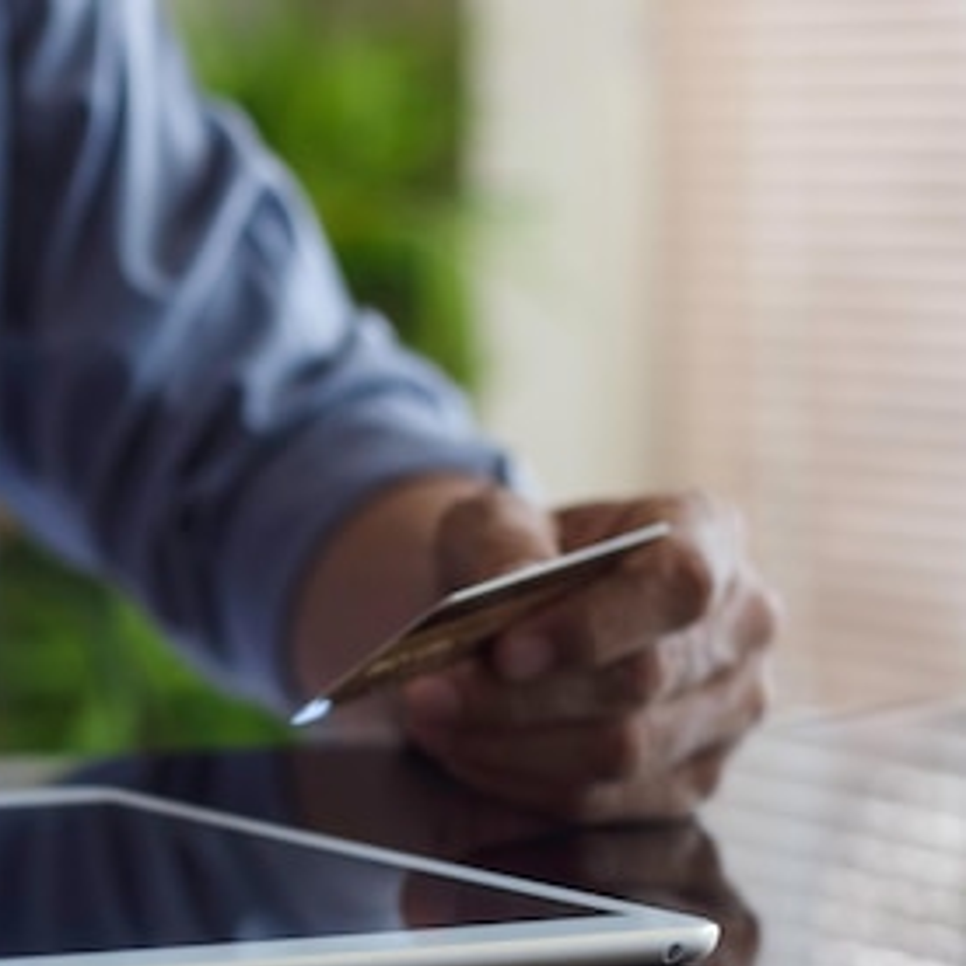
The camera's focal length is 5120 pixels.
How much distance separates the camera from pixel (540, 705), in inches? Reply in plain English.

The distance from the camera to pixel (540, 705) is 46.5 inches.

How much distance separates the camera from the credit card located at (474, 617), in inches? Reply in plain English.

The distance from the camera to the credit card located at (474, 617) is 43.6 inches.

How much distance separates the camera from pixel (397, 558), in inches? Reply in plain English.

The distance from the camera to pixel (397, 558) is 54.9 inches.

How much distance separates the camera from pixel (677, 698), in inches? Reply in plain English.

The distance from the camera to pixel (677, 698) is 46.8 inches.

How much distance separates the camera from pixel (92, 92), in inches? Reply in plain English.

The distance from the camera to pixel (92, 92) is 61.6 inches.

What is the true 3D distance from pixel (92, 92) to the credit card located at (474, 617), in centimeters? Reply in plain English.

Pixel (92, 92) and the credit card located at (474, 617) sit about 49.2 centimeters from each other.

